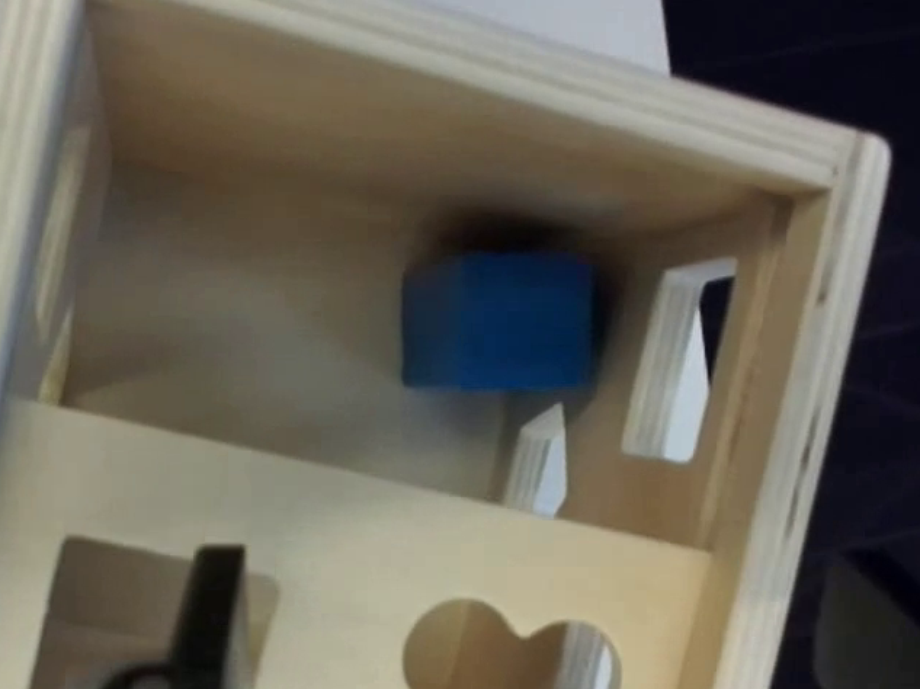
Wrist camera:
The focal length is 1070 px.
[request] width of the blue block (millimeters)? Format: JSON
[reply] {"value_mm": 31}
[request] How far is the blue block from me, looking through this camera (millimeters)? Format: JSON
[reply] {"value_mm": 242}
